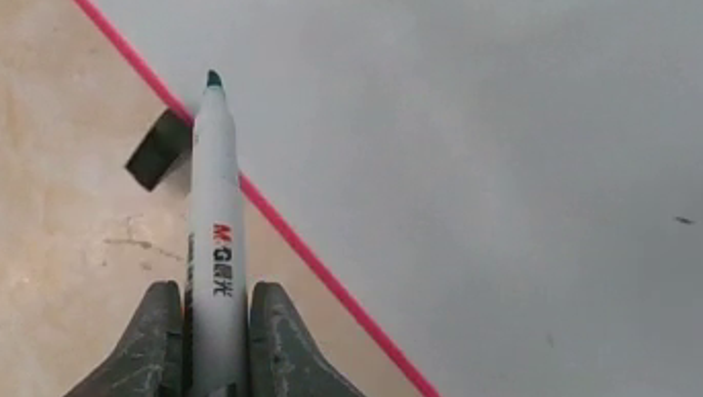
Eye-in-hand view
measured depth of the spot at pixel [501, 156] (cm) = 22.0
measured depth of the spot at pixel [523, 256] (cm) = 23.2
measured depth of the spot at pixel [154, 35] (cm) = 27.9
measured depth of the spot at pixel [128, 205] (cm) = 31.8
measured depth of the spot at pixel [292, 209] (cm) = 28.2
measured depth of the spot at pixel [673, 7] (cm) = 17.6
